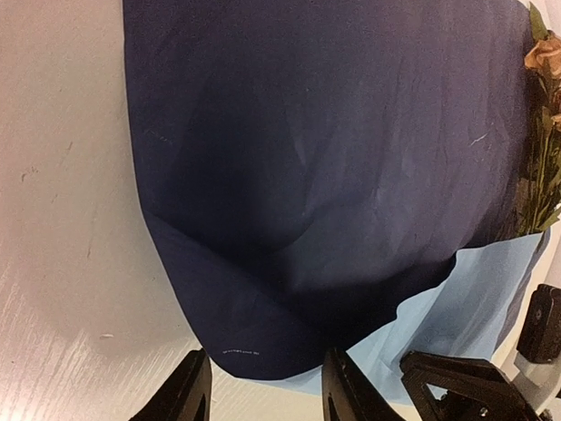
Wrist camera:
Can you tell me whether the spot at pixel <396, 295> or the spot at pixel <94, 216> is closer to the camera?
the spot at pixel <94, 216>
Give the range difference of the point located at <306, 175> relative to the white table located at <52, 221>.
about 4.2 cm
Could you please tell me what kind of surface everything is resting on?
A pale, smooth surface
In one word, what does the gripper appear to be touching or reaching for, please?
Fabric
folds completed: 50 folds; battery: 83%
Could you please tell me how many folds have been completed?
50 folds
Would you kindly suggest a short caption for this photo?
Gripper near dark, folded fabric
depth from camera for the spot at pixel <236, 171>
about 10.0 cm
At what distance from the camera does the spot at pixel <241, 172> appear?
about 10.1 cm
